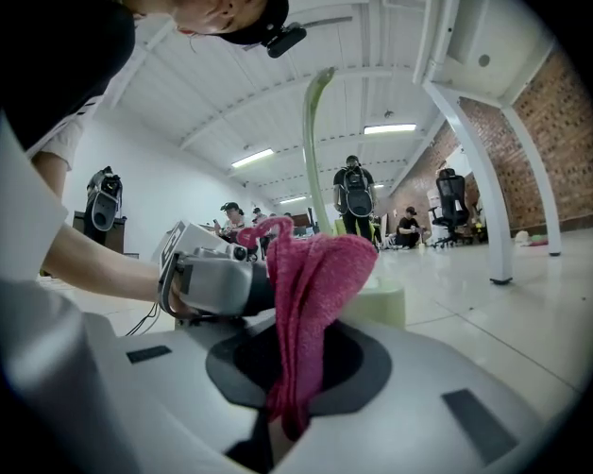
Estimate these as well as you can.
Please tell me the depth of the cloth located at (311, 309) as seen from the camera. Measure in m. 0.069
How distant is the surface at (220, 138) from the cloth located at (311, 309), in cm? 401.6
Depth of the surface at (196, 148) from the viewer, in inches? 113.3
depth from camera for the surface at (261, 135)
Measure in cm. 289.7
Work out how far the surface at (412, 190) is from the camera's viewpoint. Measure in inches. 145.4
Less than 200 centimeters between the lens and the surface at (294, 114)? No.
